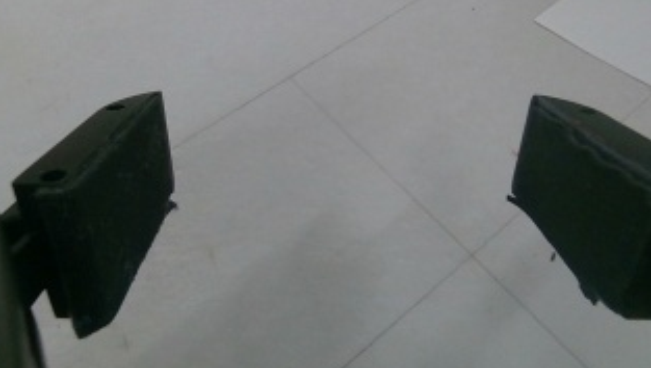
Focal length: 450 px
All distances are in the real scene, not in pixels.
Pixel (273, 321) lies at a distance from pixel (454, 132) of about 8.7 cm.
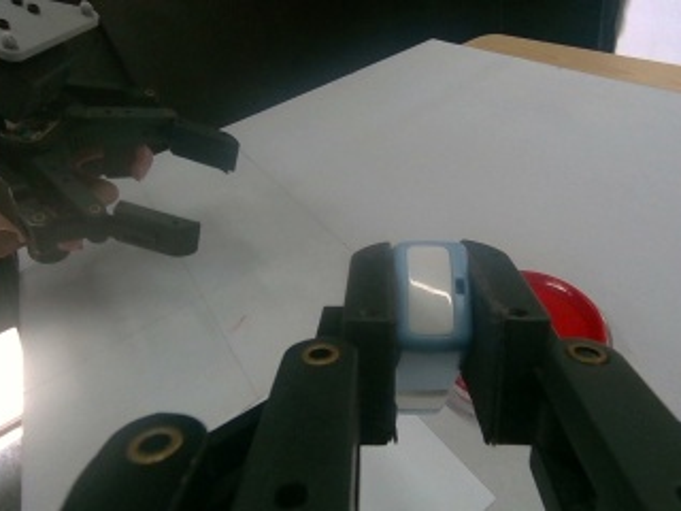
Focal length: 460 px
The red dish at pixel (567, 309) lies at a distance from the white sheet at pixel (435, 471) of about 9.4 cm.
